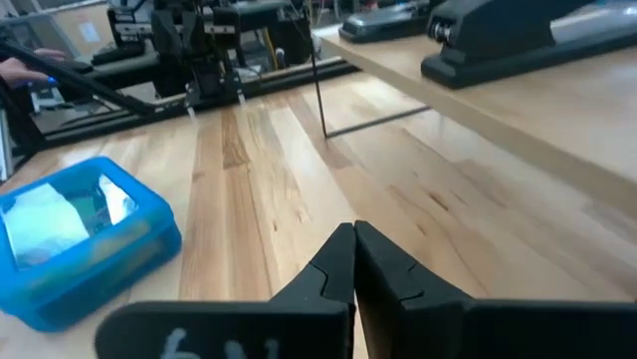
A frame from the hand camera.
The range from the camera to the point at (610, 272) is 8.7in.
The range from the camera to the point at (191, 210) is 14.9in.
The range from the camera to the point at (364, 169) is 15.4in.
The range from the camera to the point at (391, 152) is 16.3in.
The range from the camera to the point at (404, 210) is 12.4in.
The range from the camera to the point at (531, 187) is 12.2in.
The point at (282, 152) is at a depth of 18.4in.
